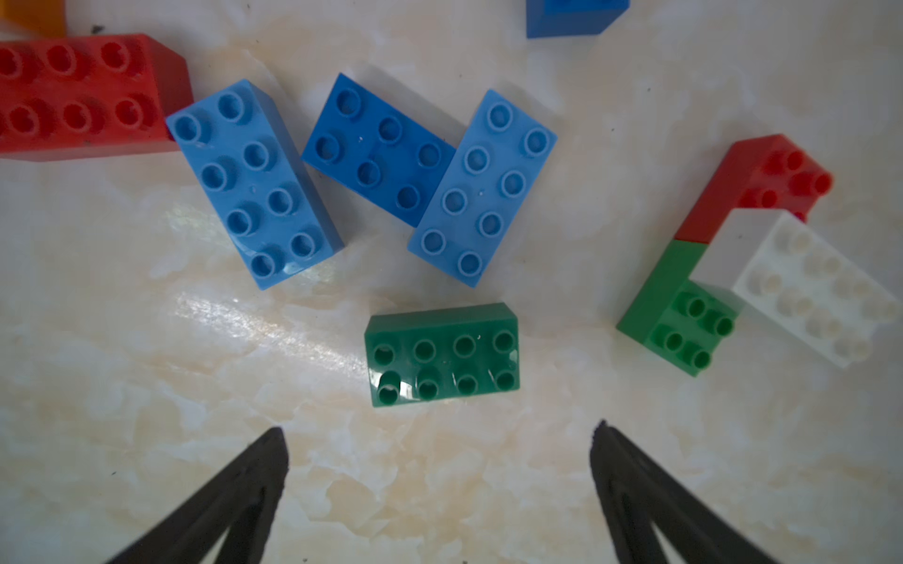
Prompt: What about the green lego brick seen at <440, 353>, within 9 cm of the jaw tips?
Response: yes

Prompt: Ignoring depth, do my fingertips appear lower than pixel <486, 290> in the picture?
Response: yes

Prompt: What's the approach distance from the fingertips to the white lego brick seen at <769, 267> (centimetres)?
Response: 4.4

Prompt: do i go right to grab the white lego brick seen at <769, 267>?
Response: yes

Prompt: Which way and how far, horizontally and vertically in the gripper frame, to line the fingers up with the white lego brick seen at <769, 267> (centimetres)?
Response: right by 12.1, up by 3.7

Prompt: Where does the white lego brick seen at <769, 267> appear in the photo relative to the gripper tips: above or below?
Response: above

